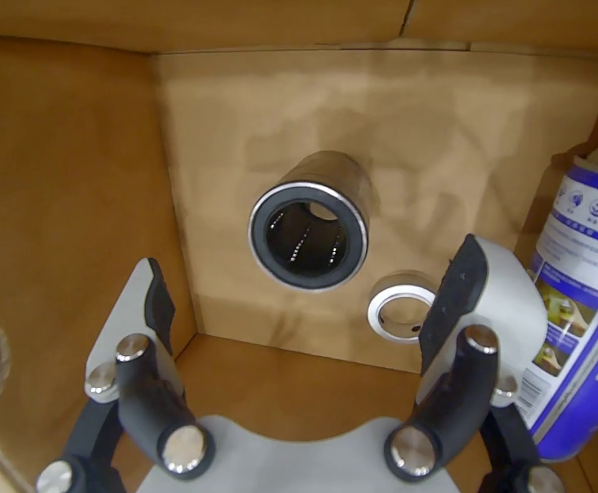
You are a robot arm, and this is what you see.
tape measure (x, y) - Not in the image
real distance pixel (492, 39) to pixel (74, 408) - 278 millimetres
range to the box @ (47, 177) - 131 millimetres
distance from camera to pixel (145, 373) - 75 millimetres
